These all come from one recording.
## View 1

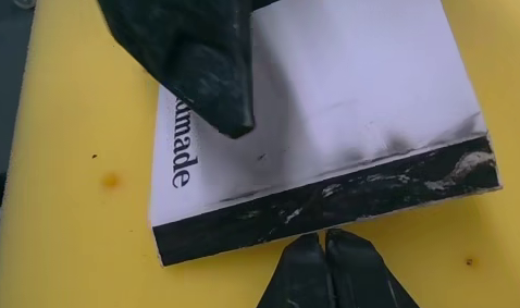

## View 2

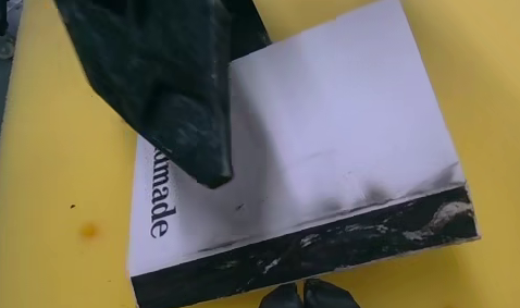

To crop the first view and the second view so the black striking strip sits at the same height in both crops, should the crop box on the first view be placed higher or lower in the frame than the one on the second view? higher
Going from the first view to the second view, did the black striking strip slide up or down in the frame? down
